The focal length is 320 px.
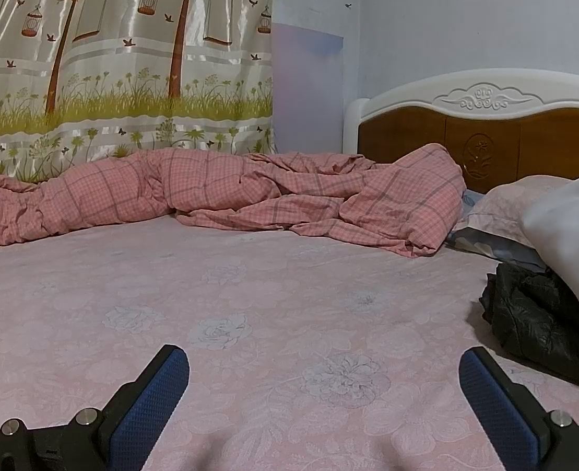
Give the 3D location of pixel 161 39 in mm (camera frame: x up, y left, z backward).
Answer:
(736, 496, -977)

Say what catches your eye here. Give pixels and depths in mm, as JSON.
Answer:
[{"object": "rumpled pink plaid duvet", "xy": [198, 199], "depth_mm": 837}, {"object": "pillow", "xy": [500, 209], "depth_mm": 517}, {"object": "tree-print curtain", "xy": [104, 42], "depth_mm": 848}]

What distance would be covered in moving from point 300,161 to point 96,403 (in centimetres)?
83.4

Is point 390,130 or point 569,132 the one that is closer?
point 569,132

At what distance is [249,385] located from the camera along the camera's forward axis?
24.9cm

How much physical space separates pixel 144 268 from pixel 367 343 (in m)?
0.40

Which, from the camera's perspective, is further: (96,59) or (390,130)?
(390,130)

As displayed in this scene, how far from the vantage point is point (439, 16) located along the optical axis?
1017 mm

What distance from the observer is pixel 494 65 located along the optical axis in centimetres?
85.6

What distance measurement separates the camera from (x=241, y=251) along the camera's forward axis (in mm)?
602

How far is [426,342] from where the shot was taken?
11.74 inches

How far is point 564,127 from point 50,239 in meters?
1.47

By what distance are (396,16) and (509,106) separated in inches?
30.81

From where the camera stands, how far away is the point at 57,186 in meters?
0.74

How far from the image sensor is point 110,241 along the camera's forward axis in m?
0.67

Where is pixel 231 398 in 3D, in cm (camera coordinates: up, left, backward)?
(-12.9, 4.9, -23.1)

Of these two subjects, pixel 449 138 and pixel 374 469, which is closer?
pixel 374 469

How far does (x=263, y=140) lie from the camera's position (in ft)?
4.35
